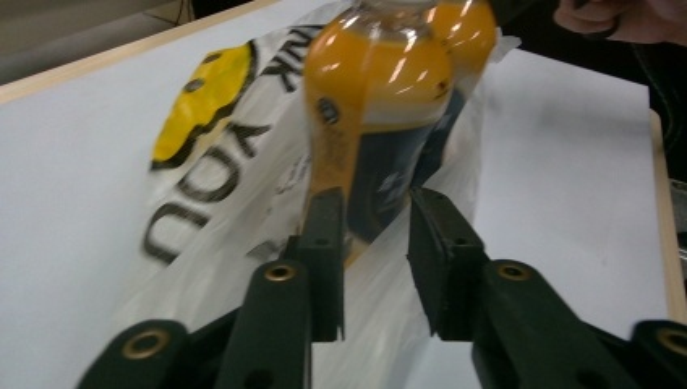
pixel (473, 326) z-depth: 7.3 centimetres.
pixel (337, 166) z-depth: 14.9 centimetres.
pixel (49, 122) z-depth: 28.1 centimetres.
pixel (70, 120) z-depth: 28.5 centimetres.
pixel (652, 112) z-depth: 41.4 centimetres.
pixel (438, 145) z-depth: 20.5 centimetres.
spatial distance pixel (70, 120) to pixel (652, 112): 60.4 centimetres.
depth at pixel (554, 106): 39.4 centimetres.
